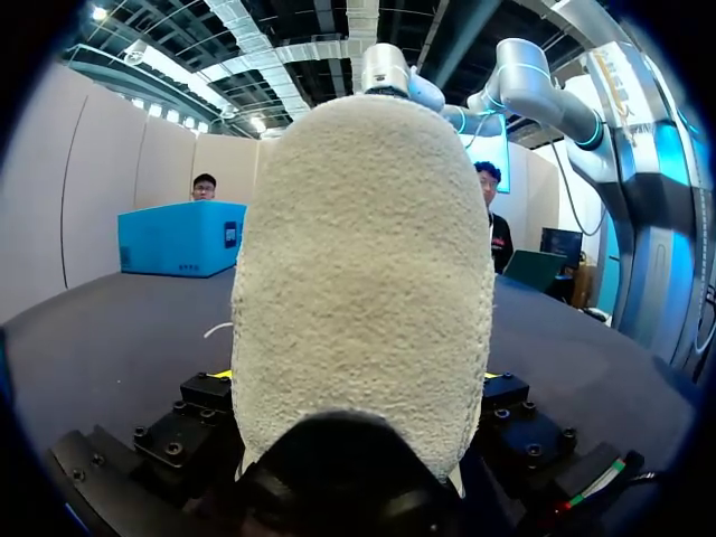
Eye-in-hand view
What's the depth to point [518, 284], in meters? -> About 0.421 meters
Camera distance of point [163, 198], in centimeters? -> About 157.0 centimeters
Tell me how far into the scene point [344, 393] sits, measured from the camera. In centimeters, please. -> About 4.3 centimeters
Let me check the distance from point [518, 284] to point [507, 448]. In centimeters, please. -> About 49.2 centimeters
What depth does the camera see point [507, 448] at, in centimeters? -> About 3.9 centimeters
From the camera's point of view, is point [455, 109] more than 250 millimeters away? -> Yes
